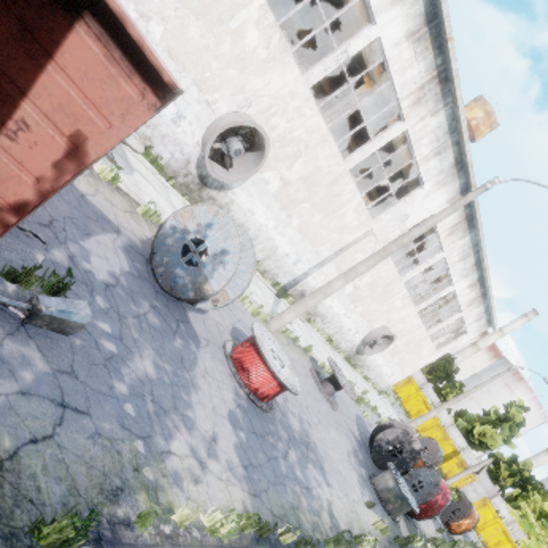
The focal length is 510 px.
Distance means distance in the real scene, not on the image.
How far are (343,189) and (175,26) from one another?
9.08m

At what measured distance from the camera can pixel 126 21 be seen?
15.8ft

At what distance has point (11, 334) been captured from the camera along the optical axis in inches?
231

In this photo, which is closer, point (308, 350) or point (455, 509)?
point (308, 350)

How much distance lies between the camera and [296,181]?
65.3 ft

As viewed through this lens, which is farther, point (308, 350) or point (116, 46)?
point (308, 350)

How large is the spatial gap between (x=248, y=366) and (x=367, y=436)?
13.3m

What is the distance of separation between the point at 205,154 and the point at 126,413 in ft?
37.4

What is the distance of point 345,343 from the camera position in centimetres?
3078

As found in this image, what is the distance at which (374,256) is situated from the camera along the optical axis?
17512mm

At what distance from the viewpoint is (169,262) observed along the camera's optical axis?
11.0m

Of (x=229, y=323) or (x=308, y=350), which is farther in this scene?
(x=308, y=350)

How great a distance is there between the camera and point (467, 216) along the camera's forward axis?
25.9 m

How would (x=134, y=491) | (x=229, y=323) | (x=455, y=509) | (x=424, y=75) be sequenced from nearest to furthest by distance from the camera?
(x=134, y=491) < (x=229, y=323) < (x=424, y=75) < (x=455, y=509)

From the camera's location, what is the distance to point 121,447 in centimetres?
623

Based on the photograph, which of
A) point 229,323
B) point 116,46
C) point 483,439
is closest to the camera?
point 116,46

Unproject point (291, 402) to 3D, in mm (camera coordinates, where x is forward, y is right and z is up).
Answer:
(14595, 537, -3849)

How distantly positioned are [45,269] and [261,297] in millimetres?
12925

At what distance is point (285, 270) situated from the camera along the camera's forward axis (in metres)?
23.5

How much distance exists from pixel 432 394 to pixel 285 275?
134 feet

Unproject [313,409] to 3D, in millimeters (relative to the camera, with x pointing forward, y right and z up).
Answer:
(16578, 1361, -4597)

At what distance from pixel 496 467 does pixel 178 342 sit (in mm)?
55452

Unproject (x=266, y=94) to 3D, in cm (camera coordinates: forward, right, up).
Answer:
(1689, -20, 539)
